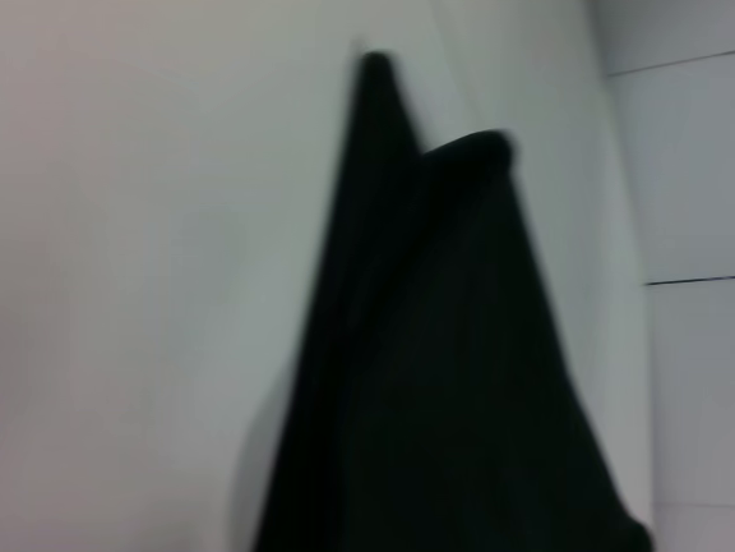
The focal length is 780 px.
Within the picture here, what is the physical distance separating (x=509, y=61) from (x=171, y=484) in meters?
0.424

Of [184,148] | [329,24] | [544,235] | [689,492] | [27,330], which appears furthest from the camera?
[689,492]

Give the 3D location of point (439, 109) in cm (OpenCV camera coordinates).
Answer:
(3.4, -7.9, 37.1)

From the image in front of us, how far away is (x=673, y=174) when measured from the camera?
1.116m

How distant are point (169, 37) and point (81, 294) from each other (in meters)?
0.069

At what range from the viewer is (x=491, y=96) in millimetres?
469

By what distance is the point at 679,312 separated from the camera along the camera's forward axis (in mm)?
1182

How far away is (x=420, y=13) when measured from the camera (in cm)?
36.0

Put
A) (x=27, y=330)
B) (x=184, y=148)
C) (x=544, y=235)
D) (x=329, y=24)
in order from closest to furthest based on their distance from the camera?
1. (x=27, y=330)
2. (x=184, y=148)
3. (x=329, y=24)
4. (x=544, y=235)

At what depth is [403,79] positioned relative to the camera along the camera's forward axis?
0.329 m

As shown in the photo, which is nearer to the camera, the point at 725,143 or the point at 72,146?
the point at 72,146

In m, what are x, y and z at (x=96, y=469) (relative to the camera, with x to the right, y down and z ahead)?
(-0.052, 0.037, 0.149)

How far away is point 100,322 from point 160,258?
2.4 cm

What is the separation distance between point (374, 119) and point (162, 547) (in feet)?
0.591

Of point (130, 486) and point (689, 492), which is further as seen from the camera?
point (689, 492)

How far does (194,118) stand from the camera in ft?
0.629

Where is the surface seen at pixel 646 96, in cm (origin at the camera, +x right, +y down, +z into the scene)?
(37.0, -23.8, 105.2)

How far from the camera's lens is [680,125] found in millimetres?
1067

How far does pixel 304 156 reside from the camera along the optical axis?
0.242 metres

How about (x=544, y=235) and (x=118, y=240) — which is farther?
(x=544, y=235)

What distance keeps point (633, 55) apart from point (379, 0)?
803 mm

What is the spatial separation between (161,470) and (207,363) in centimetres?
2.9

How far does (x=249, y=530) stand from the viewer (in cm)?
19.4
